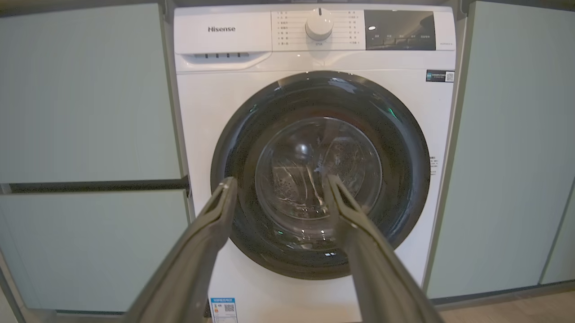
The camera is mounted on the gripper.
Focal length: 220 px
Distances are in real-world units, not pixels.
Input: The point at (251, 21) is how far from the point at (158, 67)?
Output: About 209 mm.
Input: The point at (472, 152) is how far from the point at (432, 272)?
Output: About 344 mm.
Input: The point at (386, 191) is how far from the point at (263, 98)?
Output: About 347 mm.
Input: How far away does the point at (386, 191) sit from the point where this was shot?
Output: About 508 mm.
Input: From this vantage point, how far off is the point at (263, 98)?
Output: About 436 mm.
Input: camera to the point at (251, 21) distance pls
Output: About 431 mm.
Input: The point at (472, 152) closer than 210 mm to the lens?
Output: No.
Input: Camera distance of the point at (432, 272)?
Output: About 597 mm.
